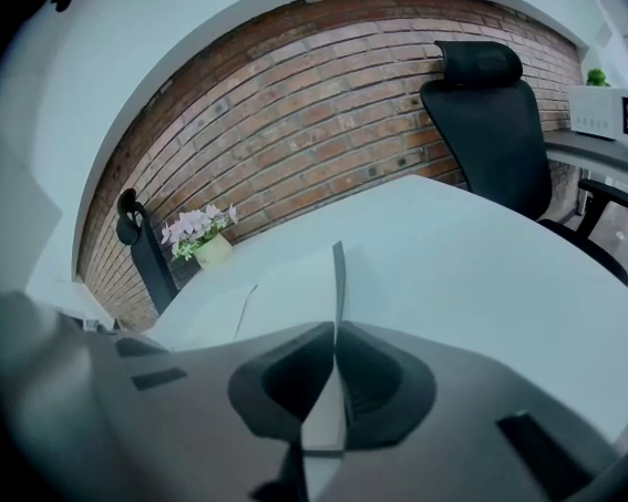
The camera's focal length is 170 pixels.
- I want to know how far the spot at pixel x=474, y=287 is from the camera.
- 0.110 meters.
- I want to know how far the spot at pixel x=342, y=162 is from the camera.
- 0.497 meters.
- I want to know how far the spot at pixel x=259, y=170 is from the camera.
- 0.528 meters.
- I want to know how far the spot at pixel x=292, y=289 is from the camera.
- 0.227 meters.
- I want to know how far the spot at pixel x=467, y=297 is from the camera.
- 0.108 meters.
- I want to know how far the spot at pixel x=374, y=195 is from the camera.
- 0.420 meters.
